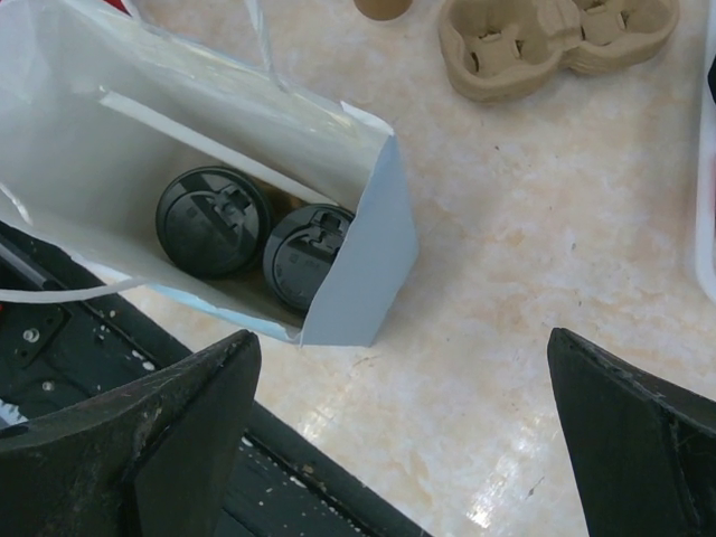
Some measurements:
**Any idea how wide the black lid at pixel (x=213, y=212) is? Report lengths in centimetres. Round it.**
approximately 9 cm

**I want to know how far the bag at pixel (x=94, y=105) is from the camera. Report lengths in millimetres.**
approximately 308 mm

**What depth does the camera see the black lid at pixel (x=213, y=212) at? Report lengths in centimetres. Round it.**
approximately 37 cm

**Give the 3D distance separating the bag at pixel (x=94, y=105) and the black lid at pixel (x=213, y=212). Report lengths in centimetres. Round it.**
approximately 10 cm

